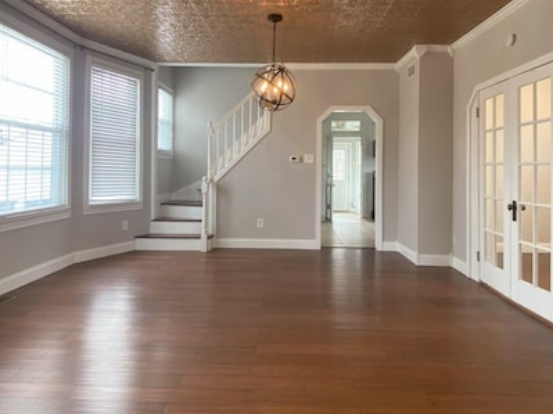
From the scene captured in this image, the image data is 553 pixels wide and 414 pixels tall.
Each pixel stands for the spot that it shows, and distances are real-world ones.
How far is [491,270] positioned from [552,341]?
1237 millimetres

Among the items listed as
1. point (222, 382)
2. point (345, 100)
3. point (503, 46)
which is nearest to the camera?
point (222, 382)

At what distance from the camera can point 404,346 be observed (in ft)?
8.88

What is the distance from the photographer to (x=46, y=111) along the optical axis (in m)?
4.17

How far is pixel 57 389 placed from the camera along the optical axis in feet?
7.25

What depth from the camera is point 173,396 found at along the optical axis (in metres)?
2.13

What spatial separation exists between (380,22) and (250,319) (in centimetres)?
318

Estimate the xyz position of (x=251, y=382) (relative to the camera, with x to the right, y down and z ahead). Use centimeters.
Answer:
(-13, 96, 226)

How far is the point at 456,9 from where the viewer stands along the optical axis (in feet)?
11.0

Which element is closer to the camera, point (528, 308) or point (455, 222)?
point (528, 308)

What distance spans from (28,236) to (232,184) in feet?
8.84

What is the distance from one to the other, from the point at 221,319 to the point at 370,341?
3.87 ft

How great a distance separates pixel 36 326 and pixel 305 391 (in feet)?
7.09

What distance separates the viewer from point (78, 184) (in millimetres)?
4847

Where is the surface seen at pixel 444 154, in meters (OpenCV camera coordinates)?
(2.11, -0.68, 4.67)

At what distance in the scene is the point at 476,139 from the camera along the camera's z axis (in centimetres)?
410

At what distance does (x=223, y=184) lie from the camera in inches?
232

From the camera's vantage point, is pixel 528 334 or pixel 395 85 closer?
pixel 528 334

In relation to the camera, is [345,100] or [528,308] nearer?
[528,308]

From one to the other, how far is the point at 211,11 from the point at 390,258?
3.86 meters

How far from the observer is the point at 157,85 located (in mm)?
5891

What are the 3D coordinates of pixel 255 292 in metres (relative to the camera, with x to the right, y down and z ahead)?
(-0.20, 0.82, 3.87)

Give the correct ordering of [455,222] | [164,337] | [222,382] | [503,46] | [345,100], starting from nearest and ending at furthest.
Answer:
1. [222,382]
2. [164,337]
3. [503,46]
4. [455,222]
5. [345,100]
